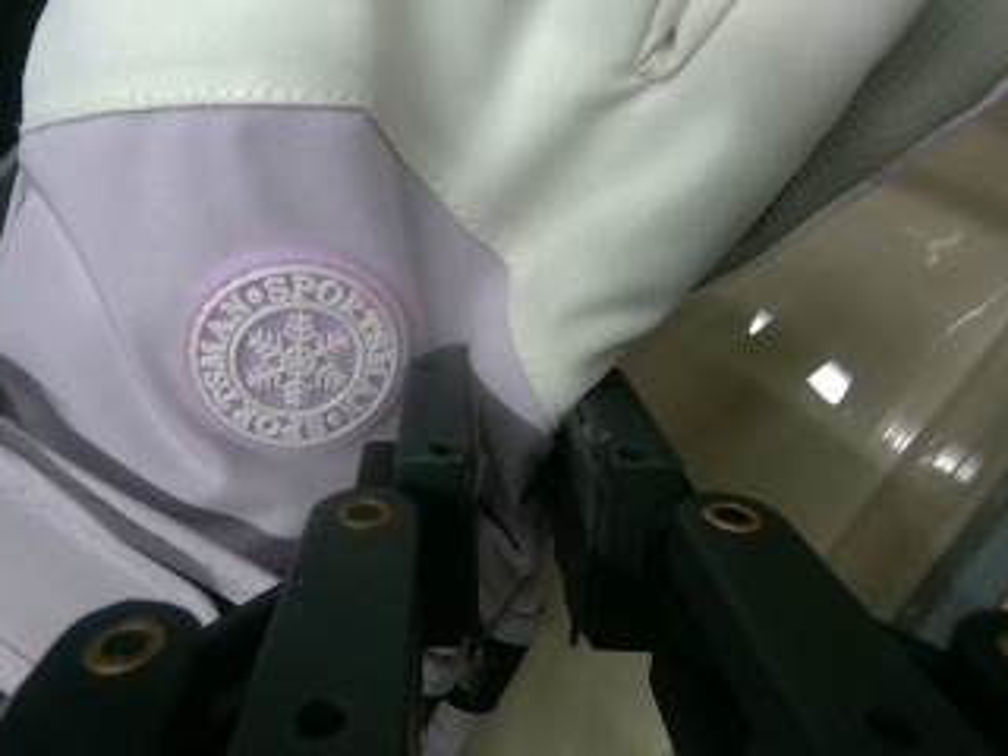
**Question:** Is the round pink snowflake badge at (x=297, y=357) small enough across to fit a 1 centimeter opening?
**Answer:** No.

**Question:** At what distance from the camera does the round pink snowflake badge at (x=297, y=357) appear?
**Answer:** About 92 millimeters.

